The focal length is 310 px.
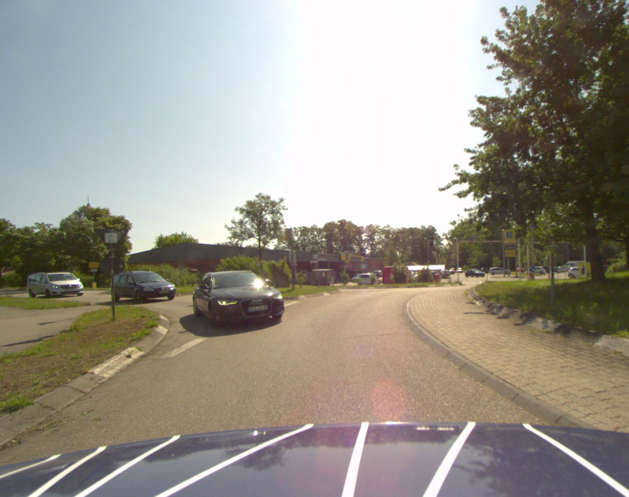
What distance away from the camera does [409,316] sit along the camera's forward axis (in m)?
8.39

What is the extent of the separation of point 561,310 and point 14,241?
197 ft

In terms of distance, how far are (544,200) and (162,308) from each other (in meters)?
15.5

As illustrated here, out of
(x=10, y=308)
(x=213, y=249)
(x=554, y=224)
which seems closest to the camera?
(x=554, y=224)

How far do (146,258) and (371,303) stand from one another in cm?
5891

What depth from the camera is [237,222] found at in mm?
17801

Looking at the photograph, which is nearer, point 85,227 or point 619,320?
point 619,320

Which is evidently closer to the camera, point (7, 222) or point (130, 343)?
point (130, 343)

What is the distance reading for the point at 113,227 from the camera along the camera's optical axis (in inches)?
1968

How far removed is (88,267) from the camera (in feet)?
162

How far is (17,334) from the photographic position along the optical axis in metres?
10.5

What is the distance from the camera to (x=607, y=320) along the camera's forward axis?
5454 millimetres

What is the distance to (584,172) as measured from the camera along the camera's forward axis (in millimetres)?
7328

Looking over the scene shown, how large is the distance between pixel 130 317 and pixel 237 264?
24384mm

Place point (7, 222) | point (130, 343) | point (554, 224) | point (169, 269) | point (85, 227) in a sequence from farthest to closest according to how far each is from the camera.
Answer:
point (7, 222) → point (169, 269) → point (85, 227) → point (554, 224) → point (130, 343)

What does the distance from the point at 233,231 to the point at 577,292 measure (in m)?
15.8

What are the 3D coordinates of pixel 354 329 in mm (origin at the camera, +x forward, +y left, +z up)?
(7425, -1026, -1962)

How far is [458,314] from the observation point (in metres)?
7.80

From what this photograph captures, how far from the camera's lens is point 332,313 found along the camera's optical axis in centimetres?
1019

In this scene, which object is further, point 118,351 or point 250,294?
point 250,294

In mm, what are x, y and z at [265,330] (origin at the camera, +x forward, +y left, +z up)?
(8492, 1202, -2158)

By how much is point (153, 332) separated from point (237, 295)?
89.4 inches

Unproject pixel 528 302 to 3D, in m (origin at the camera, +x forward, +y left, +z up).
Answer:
(7.79, -5.94, -1.48)
